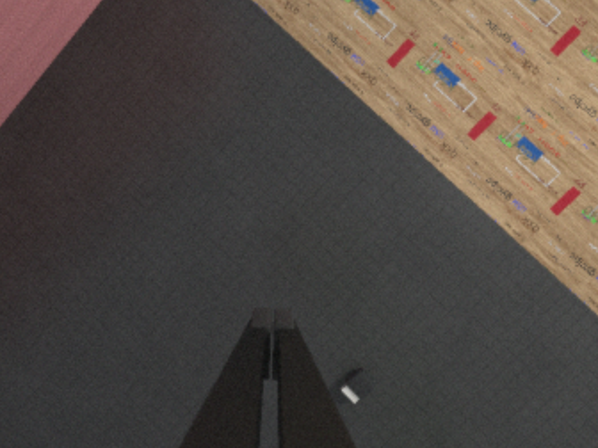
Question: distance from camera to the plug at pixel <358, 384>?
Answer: Approximately 37.9 cm

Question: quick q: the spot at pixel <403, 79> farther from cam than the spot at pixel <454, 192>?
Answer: Yes

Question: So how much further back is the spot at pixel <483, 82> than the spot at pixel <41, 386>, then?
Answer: Approximately 87.8 cm

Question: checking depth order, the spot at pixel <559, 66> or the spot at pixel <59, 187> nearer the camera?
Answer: The spot at pixel <59, 187>

